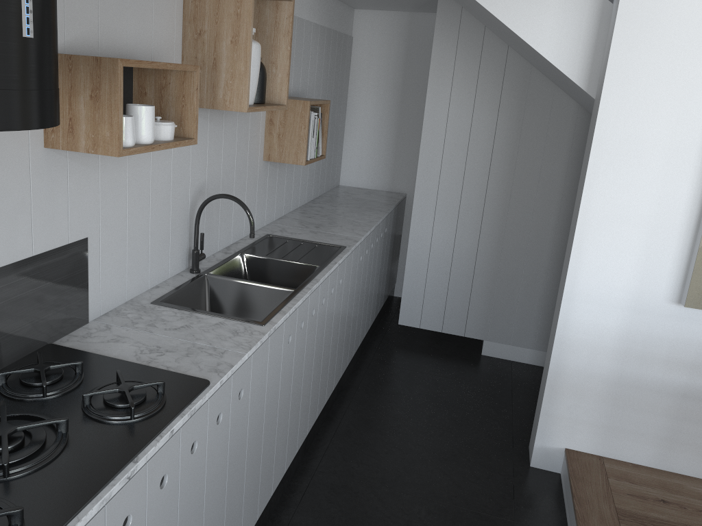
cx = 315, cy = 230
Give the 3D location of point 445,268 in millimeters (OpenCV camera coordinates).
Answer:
(878, 259, 4090)

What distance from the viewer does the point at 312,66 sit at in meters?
3.93

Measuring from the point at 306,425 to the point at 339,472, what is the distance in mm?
260

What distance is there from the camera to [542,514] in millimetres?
2610

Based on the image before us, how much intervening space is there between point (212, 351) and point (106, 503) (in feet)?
2.25

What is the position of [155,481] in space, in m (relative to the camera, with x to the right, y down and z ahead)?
(-0.38, 0.60, 1.44)

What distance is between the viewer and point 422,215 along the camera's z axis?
4057mm

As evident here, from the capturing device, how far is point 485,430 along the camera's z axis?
322 centimetres

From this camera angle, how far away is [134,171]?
7.10 ft

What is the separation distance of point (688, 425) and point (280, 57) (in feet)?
8.02

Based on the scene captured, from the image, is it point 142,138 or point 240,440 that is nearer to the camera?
point 142,138

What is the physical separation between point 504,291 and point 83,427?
3129 mm

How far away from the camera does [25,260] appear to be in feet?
5.60

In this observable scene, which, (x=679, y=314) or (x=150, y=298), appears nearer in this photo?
(x=150, y=298)

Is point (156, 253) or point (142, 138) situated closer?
point (142, 138)

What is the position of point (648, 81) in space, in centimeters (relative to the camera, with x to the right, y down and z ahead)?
(134, -61, 245)

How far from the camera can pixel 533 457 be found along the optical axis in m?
2.93

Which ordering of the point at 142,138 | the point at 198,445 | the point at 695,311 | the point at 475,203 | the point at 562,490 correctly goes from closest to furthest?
the point at 198,445 → the point at 142,138 → the point at 695,311 → the point at 562,490 → the point at 475,203

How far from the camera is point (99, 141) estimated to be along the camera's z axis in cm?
166

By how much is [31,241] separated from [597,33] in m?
2.38

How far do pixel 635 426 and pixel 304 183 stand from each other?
2396mm

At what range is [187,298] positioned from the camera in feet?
8.01

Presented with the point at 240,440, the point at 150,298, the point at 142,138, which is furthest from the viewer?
the point at 150,298
